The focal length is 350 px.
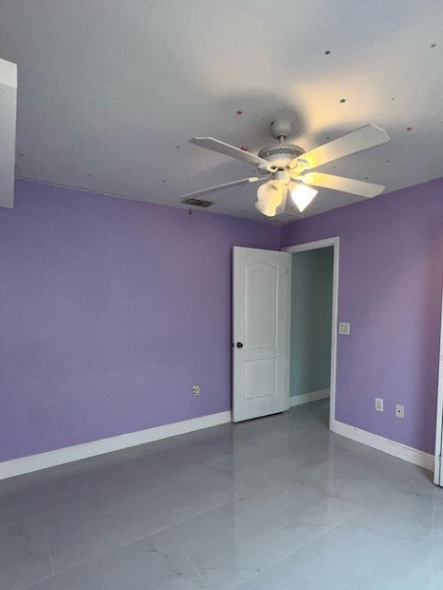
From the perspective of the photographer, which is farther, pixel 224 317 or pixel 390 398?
pixel 224 317

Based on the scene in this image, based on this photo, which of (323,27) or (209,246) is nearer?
(323,27)

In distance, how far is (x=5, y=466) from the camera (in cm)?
275

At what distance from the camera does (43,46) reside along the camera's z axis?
153cm

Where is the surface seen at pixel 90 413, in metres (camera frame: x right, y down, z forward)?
(-1.18, 1.09, 3.14)

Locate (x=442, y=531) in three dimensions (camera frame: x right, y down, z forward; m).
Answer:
(1.35, 1.45, 1.93)

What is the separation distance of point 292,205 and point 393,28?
2322 millimetres

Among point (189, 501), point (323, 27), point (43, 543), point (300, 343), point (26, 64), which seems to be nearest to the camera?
point (323, 27)

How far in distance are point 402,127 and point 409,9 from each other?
0.84 m

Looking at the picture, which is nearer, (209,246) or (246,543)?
(246,543)

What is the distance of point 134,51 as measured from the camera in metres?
1.54

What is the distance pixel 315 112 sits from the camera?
1910mm

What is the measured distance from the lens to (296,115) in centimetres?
194

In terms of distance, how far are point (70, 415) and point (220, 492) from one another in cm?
149

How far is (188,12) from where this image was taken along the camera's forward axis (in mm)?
1343

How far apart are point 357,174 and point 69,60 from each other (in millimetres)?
2014

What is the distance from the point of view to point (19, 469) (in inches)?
110

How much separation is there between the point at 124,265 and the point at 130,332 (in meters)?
0.64

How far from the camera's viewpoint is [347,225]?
3.58 meters

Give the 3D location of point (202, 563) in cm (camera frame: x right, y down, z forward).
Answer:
(-10, 145, 174)

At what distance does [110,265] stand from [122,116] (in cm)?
154

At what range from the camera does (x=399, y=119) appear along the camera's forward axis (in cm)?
196

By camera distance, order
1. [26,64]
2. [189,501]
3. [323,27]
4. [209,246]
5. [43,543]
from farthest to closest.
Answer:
[209,246] > [189,501] > [43,543] > [26,64] > [323,27]
